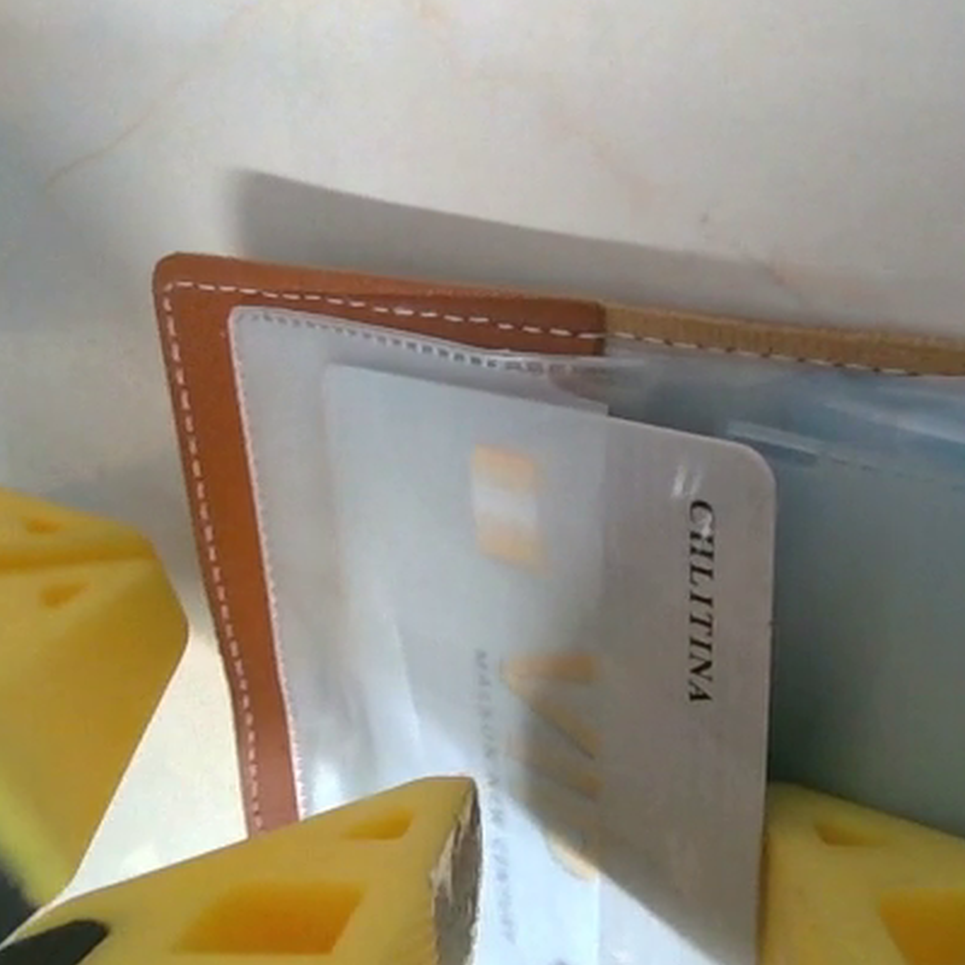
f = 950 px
- Move the jaws to point at the card at (556, 604): how far each way (centimetres)? Roughly is fine. Digits only. Count right and up as positive.
= -1, 2
